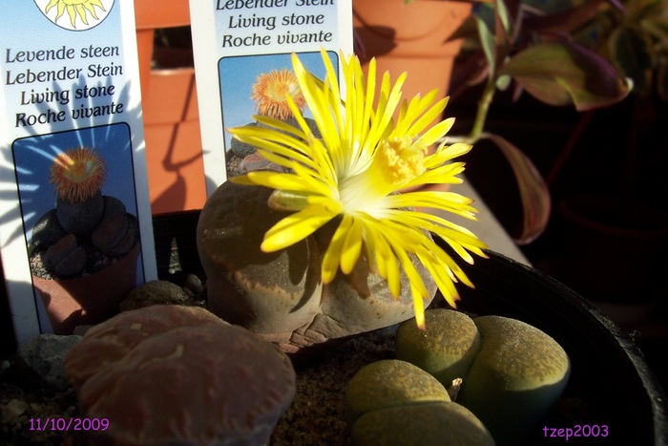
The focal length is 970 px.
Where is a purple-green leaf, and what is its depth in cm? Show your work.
Position in the image: (567, 75)
Edges: (507, 62), (630, 90)
Size in the image = √((630 − 507)² + (90 − 62)²) = 126 px
Actual size ≈ 2.9 cm
Distance = focal length × actual size / size in the image = 970 × 2.9 / 126 = 22.3 cm
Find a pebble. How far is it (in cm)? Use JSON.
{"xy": [47, 358], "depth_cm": 16.0}
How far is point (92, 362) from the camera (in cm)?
13.4
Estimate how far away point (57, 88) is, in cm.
16.7
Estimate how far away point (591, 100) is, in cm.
21.3
